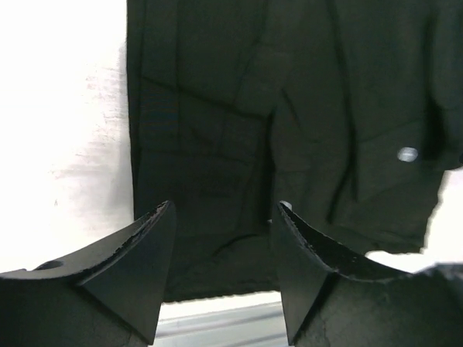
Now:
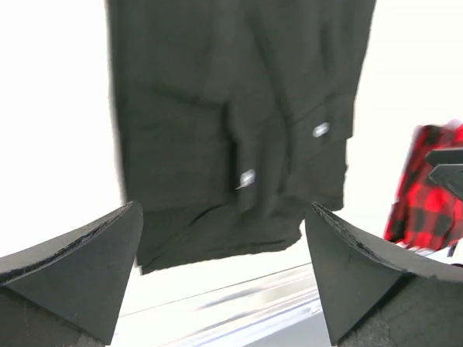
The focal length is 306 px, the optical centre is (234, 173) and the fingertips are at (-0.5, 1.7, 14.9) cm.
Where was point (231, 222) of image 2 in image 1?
[262, 254]
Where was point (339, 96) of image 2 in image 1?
[442, 111]
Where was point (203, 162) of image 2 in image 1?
[234, 183]
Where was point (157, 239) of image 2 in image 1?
[175, 268]
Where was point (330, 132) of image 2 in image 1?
[415, 157]
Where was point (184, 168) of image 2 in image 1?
[210, 188]
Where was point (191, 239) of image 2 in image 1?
[213, 270]
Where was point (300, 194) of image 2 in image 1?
[362, 228]
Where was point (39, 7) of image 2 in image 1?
out of view
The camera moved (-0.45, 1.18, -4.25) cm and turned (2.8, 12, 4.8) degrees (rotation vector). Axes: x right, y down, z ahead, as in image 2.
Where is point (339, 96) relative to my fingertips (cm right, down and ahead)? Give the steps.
Match in image 1: (442, 111)
Lens distortion: too large to triangulate
Depth: about 30.3 cm
Right of the camera = (x - centre x) * depth / focal length = (339 - 234) * 30.3 / 306 = 10.4 cm
Down from the camera = (y - centre y) * depth / focal length = (96 - 173) * 30.3 / 306 = -7.6 cm
Offset = (right, down, depth) - fingertips = (10.4, -7.6, 30.3) - (-0.5, 1.7, 14.9) = (10.9, -9.3, 15.4) cm
Between the fingers? no
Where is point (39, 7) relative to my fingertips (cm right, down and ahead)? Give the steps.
Match in image 1: out of view, so can't triangulate
Depth: about 15.6 cm
Right of the camera: about -10.1 cm
Down from the camera: about -8.6 cm
Offset = (right, down, depth) - fingertips = (-10.1, -8.6, 15.6) - (-0.5, 1.7, 14.9) = (-9.6, -10.3, 0.7) cm
Between the fingers? no
